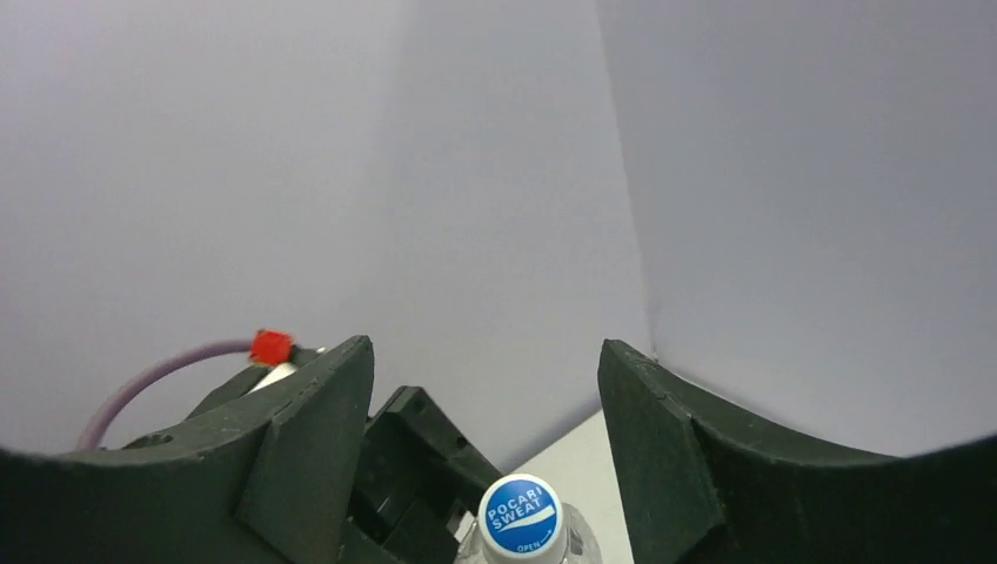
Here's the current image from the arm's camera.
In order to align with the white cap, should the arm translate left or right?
Right.
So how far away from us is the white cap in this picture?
About 175 millimeters.
